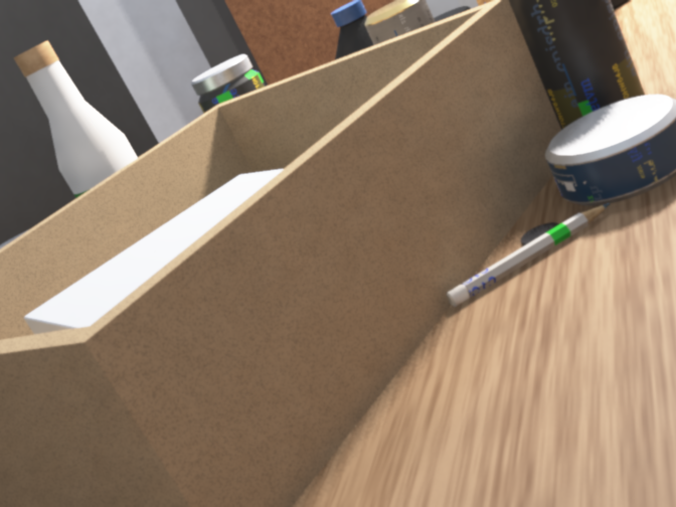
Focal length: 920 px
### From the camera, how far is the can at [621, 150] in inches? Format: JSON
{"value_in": 20.7}

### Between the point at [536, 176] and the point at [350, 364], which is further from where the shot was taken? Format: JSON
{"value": "point at [536, 176]"}

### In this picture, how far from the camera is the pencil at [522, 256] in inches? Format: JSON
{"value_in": 20.5}

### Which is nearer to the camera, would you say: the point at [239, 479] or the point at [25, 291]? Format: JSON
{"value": "point at [239, 479]"}

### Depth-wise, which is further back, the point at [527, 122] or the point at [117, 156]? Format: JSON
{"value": "point at [117, 156]"}

